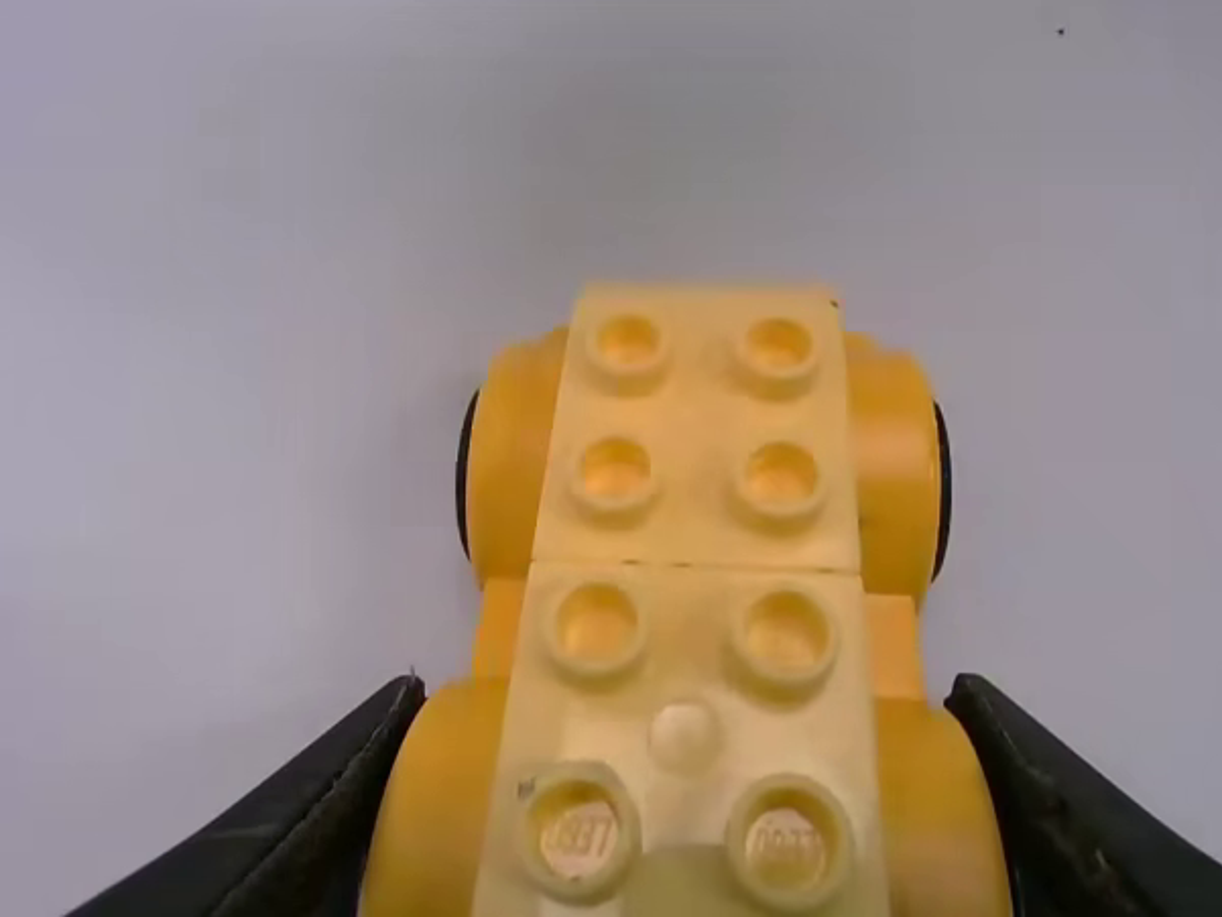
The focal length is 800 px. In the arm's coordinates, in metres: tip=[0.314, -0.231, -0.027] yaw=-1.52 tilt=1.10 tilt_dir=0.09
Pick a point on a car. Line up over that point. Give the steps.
Car: pixel (552, 430)
Where the gripper would land: (672, 724)
Error right in the image ≈ -0.011 m
Error up in the image ≈ 0.025 m
Image right, in the arm's axes = (cos(yaw), sin(yaw)) = (cos(-1.52), sin(-1.52)) = (0.051, -0.999)
Image up, in the arm's axes = (-sin(yaw), cos(yaw)) = (0.999, 0.051)
Move = error right × image right + error up × image up = -0.011 × (0.051, -0.999) + 0.025 × (0.999, 0.051) = (0.024, 0.012) m
New position = tip + move = (0.314, -0.231) + (0.024, 0.012) = (0.338, -0.219) m
Distance to move = √(0.024² + 0.012²) = 0.027 m
Already lined up (within 0.02 m)? 0.027 ≥ 0.02, so no
